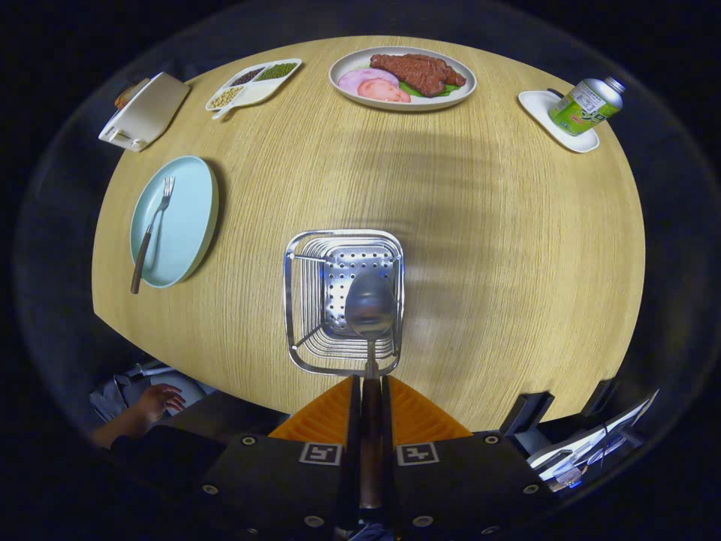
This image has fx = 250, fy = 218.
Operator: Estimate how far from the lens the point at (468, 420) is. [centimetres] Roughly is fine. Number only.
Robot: 23
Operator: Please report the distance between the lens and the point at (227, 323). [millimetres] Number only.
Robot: 271
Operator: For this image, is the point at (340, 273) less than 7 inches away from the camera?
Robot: no
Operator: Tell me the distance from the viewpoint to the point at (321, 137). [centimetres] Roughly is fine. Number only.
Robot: 25
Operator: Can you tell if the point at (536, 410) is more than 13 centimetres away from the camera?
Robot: yes
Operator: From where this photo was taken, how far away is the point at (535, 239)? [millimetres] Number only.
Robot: 220
